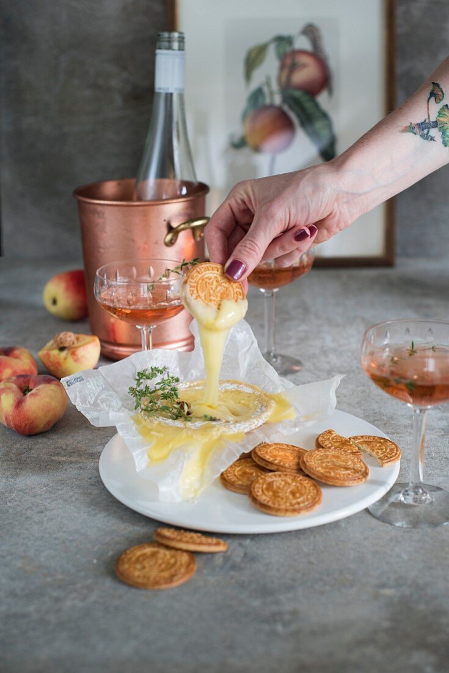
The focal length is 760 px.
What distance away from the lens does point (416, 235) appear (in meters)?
2.49

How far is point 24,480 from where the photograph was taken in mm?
1122

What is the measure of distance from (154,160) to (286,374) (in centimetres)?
61

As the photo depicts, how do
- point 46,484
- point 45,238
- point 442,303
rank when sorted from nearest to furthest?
point 46,484
point 442,303
point 45,238

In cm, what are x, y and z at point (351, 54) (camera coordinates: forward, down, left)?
(221, -82, -37)

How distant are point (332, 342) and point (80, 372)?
0.69 meters

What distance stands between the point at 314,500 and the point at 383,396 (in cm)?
52

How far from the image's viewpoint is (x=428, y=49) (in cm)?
231

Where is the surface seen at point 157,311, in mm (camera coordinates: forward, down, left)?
(1342, -45, 118)

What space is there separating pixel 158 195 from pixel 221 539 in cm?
98

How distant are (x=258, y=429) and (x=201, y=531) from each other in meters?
0.21

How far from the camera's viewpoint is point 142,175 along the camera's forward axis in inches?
69.8

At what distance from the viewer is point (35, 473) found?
1146 mm

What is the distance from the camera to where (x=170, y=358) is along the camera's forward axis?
1.33 meters

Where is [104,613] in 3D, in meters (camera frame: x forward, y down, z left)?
(0.81, 0.30, 0.13)

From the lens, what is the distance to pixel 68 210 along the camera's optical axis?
8.11 ft

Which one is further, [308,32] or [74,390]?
[308,32]

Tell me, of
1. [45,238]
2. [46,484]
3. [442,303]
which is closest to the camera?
[46,484]

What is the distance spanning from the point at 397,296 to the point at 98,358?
889 millimetres

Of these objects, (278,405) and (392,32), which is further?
(392,32)

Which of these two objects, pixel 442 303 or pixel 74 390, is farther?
pixel 442 303

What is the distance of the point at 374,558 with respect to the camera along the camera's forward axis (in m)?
0.90

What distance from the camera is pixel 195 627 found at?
30.8 inches
